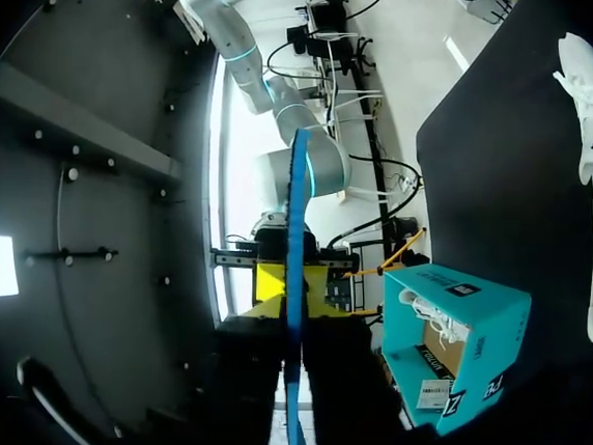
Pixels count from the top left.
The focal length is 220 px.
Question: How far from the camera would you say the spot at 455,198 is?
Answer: 41.1 centimeters

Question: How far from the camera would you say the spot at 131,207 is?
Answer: 229.9 centimeters

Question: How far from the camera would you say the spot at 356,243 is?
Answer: 280.6 centimeters

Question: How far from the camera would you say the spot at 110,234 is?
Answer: 192.0 centimeters

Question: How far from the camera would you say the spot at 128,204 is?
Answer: 223.7 centimeters

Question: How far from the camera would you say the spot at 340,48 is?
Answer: 240.2 centimeters

